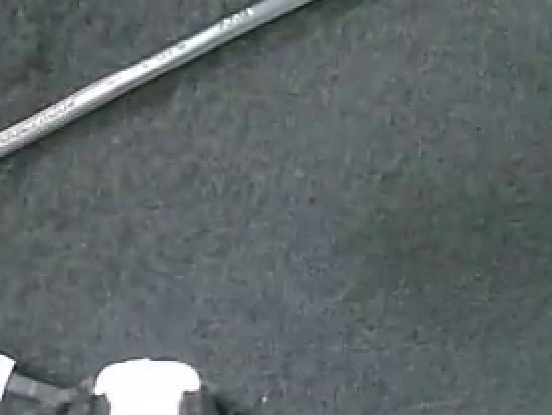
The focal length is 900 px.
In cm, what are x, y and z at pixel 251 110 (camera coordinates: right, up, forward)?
(-0.5, 2.0, 19.1)

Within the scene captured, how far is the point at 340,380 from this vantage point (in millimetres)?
196

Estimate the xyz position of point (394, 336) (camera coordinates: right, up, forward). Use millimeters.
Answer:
(25, -28, 195)

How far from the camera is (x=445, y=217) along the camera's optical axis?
194 mm

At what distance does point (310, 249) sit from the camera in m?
0.193

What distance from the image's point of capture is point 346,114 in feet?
0.629

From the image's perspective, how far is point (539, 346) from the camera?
196mm

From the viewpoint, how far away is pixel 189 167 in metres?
0.192

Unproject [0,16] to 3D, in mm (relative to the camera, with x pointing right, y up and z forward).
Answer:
(-57, 40, 189)

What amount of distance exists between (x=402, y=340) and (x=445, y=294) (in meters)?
0.013

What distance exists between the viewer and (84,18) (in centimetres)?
18.9

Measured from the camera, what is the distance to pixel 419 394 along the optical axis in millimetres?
196

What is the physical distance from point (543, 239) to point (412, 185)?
29 mm

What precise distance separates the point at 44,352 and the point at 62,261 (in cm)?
2.1

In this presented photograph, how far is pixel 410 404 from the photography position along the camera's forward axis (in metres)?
0.196

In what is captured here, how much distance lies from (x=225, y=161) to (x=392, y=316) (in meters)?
0.049

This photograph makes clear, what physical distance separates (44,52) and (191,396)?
9.3 cm

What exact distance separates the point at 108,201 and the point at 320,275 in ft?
0.158
